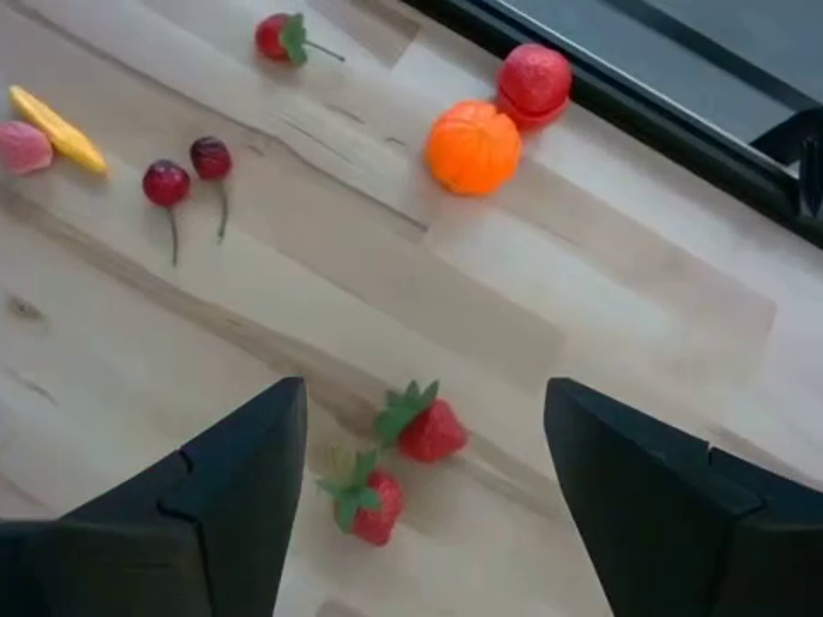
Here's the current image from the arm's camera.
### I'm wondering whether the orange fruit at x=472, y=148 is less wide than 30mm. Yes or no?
no

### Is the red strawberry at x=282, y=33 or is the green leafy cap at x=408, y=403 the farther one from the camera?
the red strawberry

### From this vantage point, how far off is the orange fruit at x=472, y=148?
approximately 296mm

